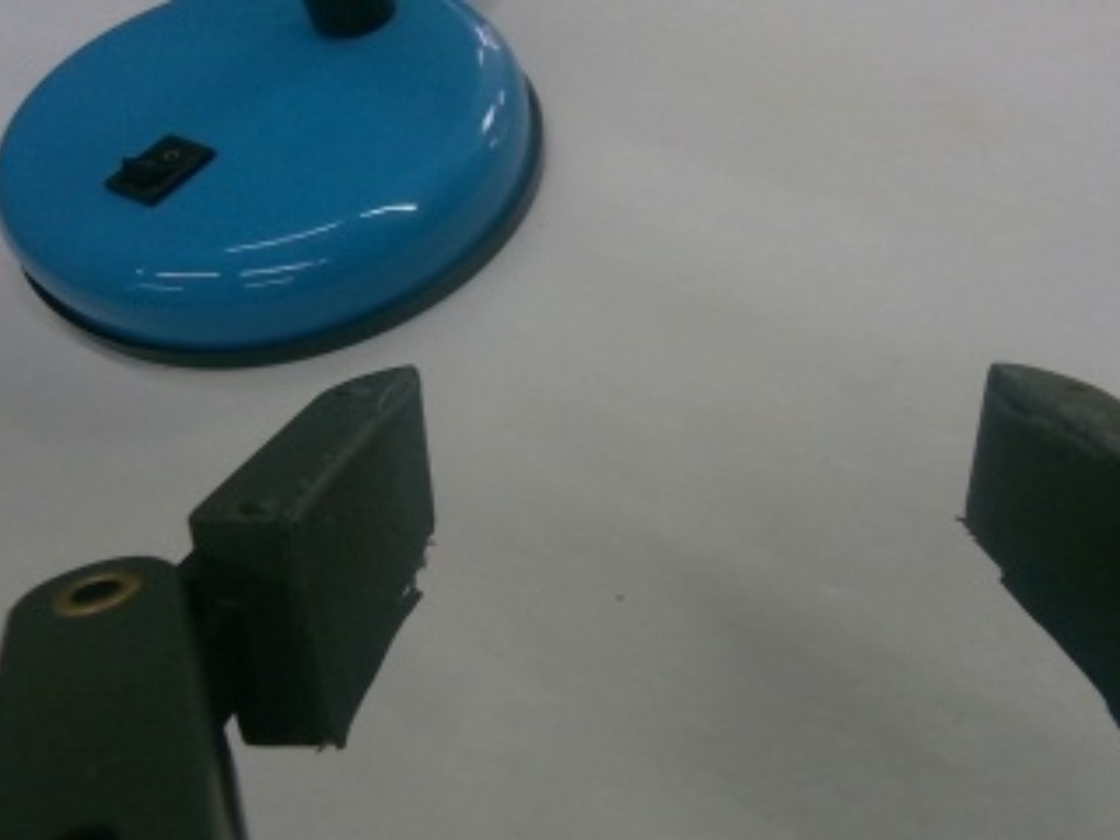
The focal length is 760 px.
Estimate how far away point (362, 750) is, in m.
0.133
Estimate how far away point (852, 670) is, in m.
0.138
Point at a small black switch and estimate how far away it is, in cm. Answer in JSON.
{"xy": [162, 166], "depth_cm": 18.1}
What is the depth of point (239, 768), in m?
0.132
